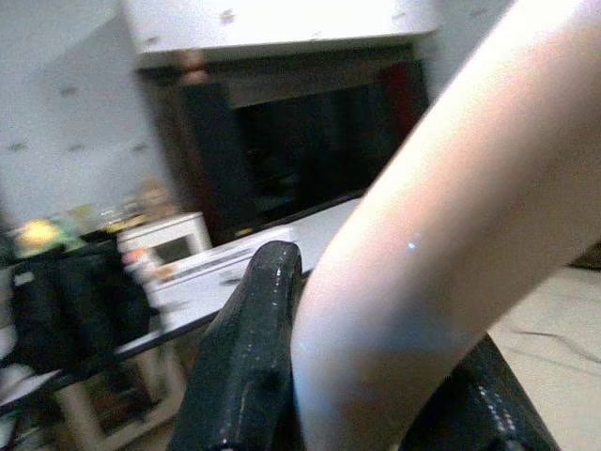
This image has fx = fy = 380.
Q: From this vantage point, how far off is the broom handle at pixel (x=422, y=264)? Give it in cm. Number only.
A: 6.4
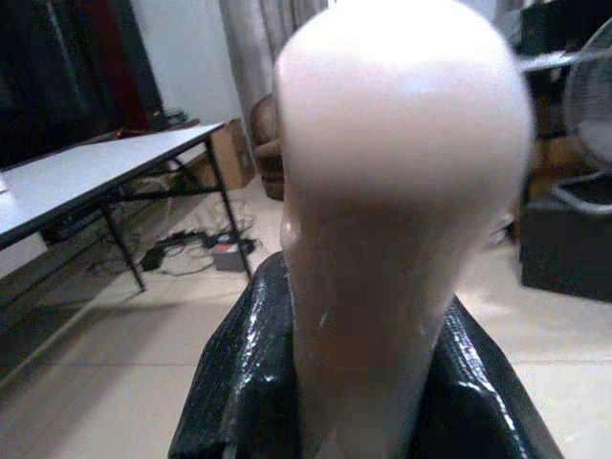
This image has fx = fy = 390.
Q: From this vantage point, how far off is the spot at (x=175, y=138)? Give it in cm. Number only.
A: 118.5
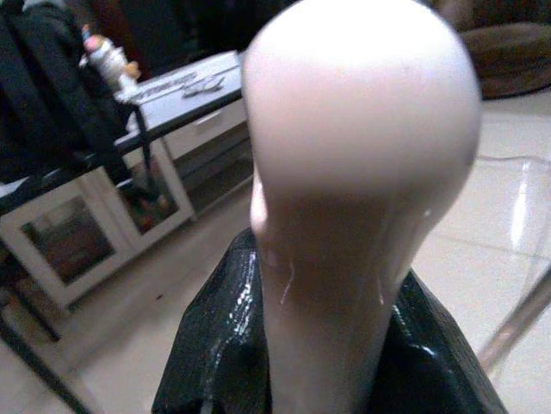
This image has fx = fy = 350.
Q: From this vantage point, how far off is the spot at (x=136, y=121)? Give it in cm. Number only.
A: 74.5
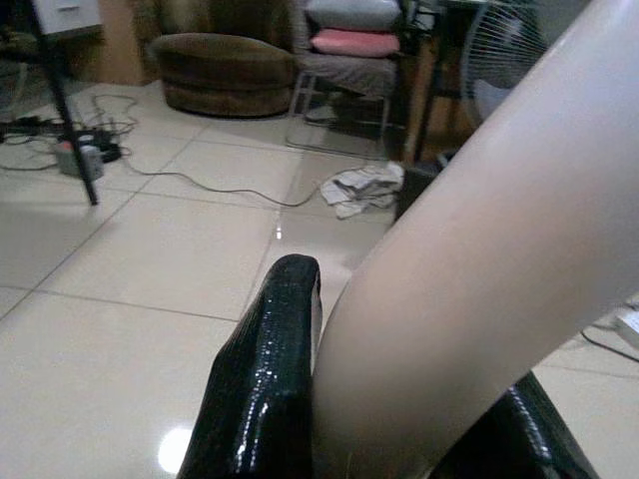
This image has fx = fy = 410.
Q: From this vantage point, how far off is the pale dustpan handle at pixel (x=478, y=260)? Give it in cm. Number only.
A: 5.8
